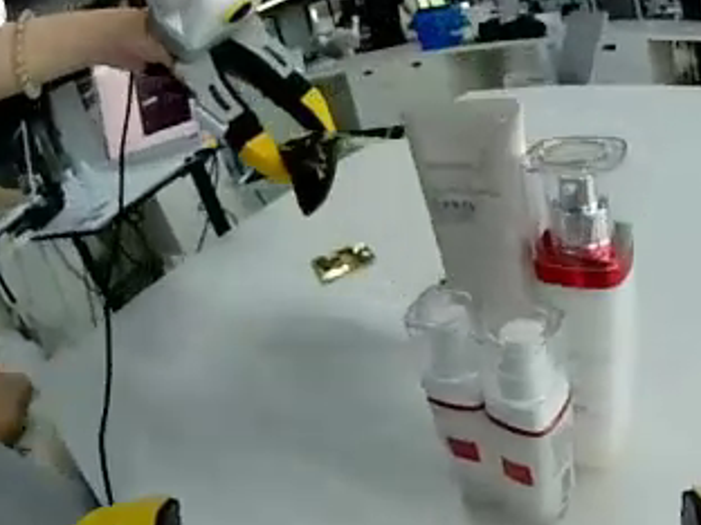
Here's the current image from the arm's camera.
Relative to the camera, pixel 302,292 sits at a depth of 49 cm.
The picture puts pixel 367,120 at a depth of 312 cm.
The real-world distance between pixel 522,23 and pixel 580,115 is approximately 196 cm.
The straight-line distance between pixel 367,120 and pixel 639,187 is 280 cm.
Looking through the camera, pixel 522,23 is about 231 cm away.
